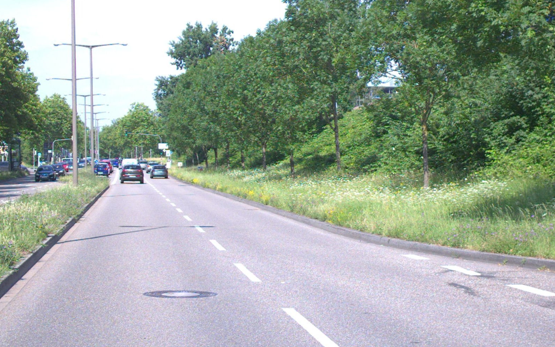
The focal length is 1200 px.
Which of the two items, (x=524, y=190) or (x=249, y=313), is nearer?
(x=249, y=313)

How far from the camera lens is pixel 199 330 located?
10.6 meters

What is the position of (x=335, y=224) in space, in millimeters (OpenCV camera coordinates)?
(1390, 1212, 28891)

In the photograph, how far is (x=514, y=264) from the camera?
1841 cm

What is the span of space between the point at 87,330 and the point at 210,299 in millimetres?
2775

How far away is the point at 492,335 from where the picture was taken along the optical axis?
10.4 metres

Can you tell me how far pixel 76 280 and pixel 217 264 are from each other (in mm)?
3094

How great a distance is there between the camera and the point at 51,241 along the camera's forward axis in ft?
65.4

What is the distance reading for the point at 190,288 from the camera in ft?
46.9

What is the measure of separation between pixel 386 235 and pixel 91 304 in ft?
39.7

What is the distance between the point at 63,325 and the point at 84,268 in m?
5.95

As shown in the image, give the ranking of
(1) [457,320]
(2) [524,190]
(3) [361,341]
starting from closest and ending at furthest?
(3) [361,341] < (1) [457,320] < (2) [524,190]

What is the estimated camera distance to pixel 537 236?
19.0 meters

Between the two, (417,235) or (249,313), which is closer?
(249,313)

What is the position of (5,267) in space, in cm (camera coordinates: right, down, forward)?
(-306, 105, 1352)

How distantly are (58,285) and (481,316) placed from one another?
5.32 meters

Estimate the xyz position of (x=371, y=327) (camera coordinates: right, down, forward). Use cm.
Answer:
(85, 139, 1088)

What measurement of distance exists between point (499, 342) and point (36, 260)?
871 centimetres

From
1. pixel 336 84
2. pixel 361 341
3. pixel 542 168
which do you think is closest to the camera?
pixel 361 341

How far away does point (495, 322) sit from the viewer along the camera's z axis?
1138 centimetres

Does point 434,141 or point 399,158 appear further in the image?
point 399,158

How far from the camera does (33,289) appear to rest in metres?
13.9

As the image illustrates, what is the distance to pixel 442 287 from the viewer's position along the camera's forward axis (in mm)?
14759
